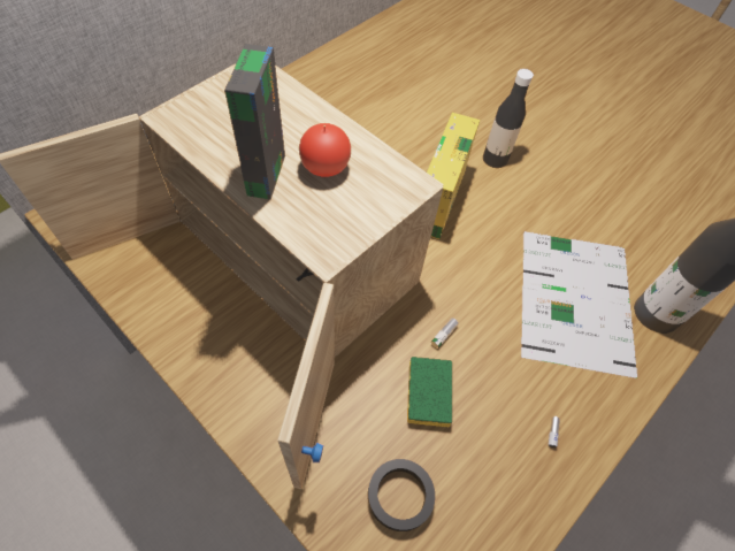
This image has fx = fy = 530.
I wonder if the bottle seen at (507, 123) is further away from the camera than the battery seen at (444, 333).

Yes

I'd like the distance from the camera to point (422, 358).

948 mm

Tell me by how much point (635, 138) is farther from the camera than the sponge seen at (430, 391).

406 mm

